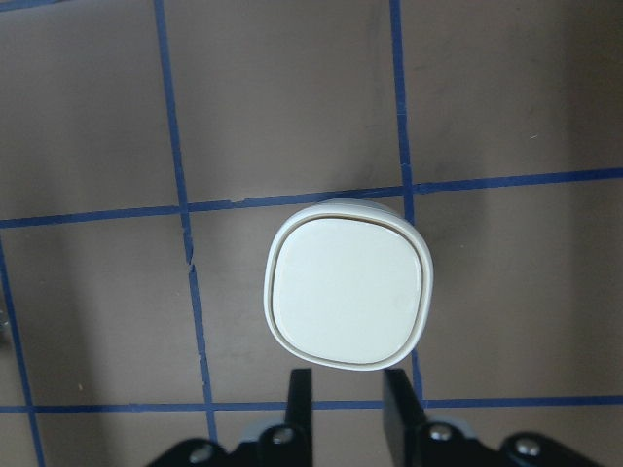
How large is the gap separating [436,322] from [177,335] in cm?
29.2

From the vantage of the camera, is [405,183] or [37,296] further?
[37,296]

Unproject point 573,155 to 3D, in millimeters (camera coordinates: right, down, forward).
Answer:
(247, -73, 432)

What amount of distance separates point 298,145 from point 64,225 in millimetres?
286

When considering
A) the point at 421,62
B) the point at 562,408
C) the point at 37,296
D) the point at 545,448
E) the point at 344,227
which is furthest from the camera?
the point at 37,296

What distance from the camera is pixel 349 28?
439mm

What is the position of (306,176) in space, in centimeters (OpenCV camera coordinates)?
(-1.2, -5.6, 46.9)

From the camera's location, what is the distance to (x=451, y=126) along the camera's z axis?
0.442m

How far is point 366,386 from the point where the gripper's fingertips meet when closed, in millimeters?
361

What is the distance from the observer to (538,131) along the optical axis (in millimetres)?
433

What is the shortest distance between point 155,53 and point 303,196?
21.3cm

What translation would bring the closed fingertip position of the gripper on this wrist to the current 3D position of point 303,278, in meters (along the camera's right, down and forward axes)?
(-0.022, -0.023, 0.187)

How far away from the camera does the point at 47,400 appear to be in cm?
56.0

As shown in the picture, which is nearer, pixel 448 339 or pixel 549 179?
pixel 549 179

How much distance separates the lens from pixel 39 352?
0.550m

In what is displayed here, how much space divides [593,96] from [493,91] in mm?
92

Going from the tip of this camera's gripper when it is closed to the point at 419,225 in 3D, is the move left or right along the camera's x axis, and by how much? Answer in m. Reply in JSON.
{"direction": "right", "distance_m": 0.094}

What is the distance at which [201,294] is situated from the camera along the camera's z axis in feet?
1.668

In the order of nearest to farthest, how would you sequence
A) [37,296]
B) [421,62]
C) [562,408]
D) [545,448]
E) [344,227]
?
[545,448]
[344,227]
[421,62]
[562,408]
[37,296]

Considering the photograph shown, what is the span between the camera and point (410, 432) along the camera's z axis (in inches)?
4.69

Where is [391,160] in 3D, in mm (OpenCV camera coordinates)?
(75, -71, 455)

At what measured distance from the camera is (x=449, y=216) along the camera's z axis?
457 mm

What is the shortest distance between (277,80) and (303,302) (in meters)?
0.236

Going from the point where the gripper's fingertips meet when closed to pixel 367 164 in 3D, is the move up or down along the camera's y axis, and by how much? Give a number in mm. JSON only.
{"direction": "up", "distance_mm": 127}

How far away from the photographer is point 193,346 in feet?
1.708

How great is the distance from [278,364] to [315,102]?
290 millimetres

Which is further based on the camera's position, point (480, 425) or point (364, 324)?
point (480, 425)
